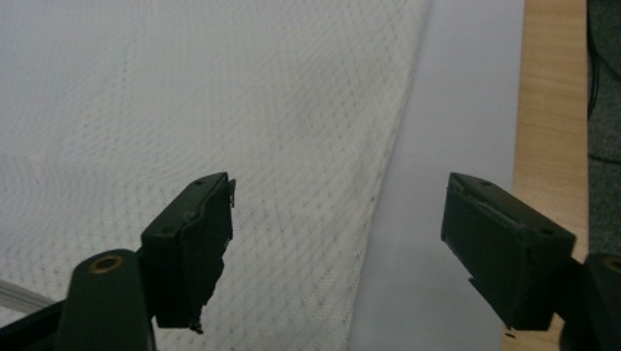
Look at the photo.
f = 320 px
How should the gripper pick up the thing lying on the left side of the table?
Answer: Pinch a fold or edge gently
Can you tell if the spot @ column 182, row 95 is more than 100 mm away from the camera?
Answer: Yes.
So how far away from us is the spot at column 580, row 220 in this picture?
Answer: 154 mm.
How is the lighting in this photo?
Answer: Rather dim, with dark gripper fingers
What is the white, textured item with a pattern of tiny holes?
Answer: A piece of mesh fabric
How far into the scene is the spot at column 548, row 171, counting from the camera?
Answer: 164 mm.
